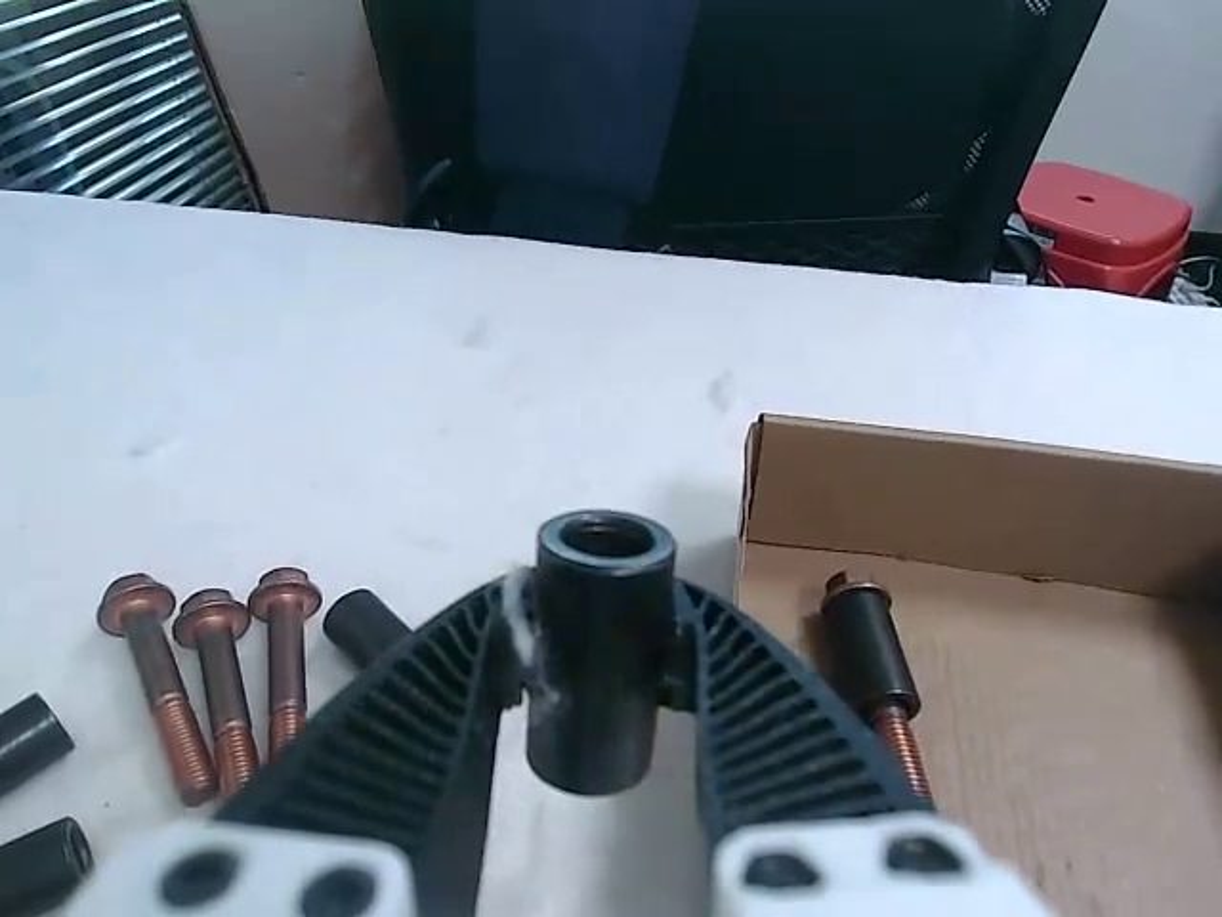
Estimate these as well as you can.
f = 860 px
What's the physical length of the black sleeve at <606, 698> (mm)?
~42 millimeters
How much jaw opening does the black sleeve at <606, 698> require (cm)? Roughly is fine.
~2 centimeters
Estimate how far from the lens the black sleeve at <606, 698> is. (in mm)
~120 millimeters
